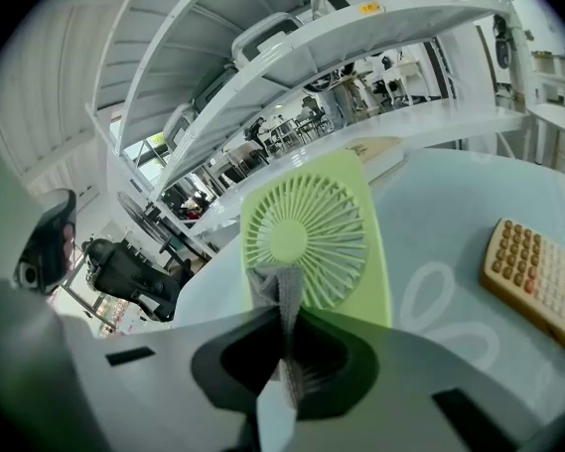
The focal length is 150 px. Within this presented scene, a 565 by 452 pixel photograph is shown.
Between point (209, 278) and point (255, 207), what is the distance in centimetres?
24.6

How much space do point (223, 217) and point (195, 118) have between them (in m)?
0.56

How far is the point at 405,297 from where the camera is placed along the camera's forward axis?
0.09 metres

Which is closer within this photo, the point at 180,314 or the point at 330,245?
the point at 330,245

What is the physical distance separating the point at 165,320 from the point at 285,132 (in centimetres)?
462.0

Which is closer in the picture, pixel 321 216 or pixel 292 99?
pixel 321 216

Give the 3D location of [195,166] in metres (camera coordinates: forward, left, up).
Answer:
(1.083, 0.714, 0.488)

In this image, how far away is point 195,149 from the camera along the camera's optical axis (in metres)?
0.73

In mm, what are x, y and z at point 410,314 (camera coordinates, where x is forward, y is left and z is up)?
(83, -100, -69)

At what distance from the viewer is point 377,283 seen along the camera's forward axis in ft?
0.25

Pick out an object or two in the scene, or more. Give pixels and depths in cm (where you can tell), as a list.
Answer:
- calculator (546, 281)
- grey cloth (280, 281): 9.5 cm
- green fan (308, 233): 10.8 cm

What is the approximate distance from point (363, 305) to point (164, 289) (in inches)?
52.58

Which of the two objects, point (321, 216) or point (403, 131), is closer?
point (321, 216)

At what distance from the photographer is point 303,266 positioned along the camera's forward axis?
0.10m

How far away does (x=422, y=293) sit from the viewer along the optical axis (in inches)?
3.41

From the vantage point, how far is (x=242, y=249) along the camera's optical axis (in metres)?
0.15

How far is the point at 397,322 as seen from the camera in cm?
8.5

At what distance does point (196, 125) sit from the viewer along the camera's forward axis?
0.46m
